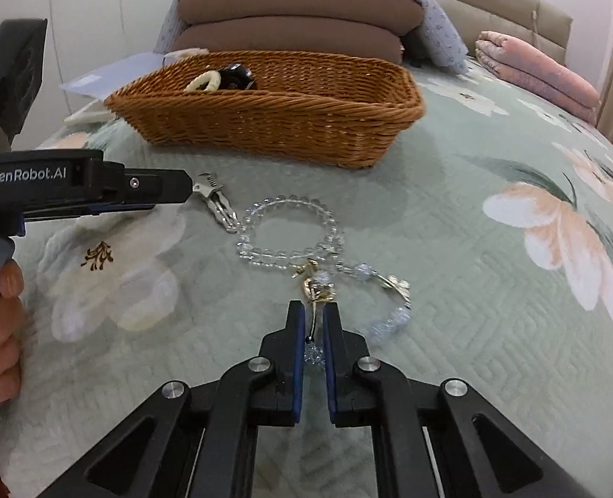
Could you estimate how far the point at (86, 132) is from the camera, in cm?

Approximately 29.2 cm.

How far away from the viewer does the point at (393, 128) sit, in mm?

Approximately 169 mm.

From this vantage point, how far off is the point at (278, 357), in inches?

Approximately 3.3 in.

